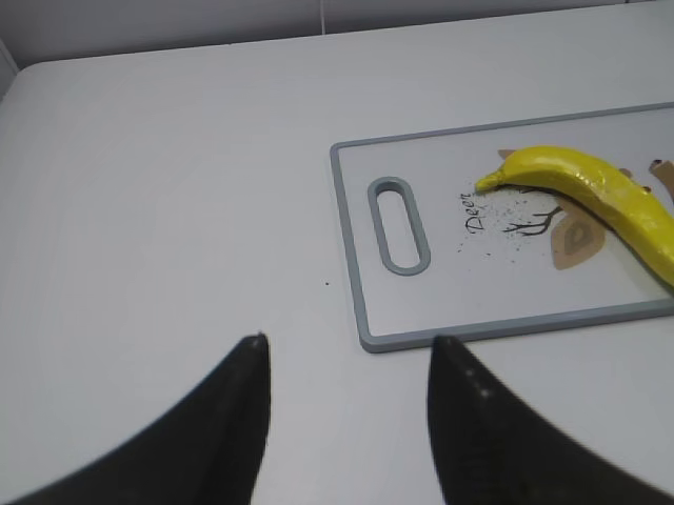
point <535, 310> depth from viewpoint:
0.385 m
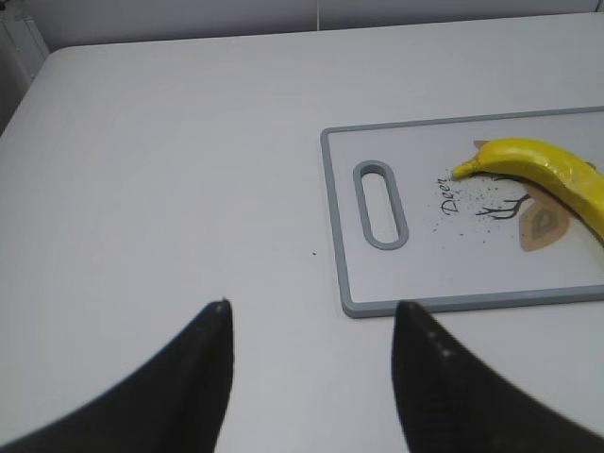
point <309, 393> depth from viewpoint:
0.341 m
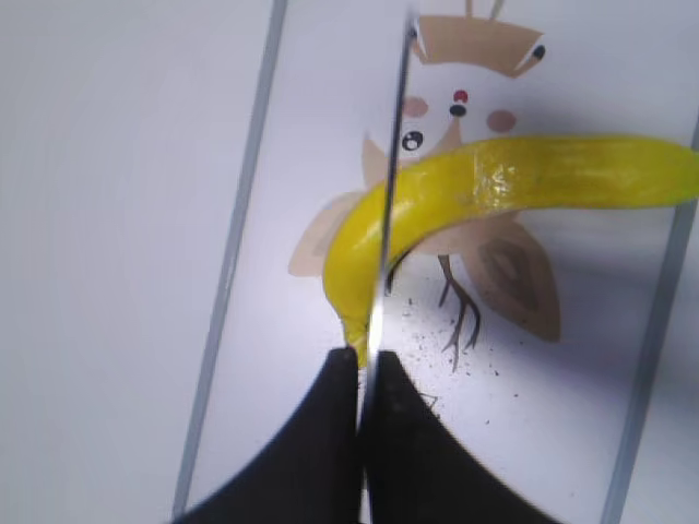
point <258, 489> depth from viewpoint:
0.068 m
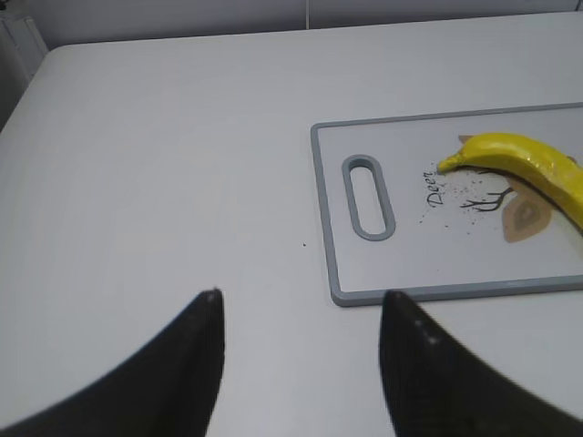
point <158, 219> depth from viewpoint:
0.449 m
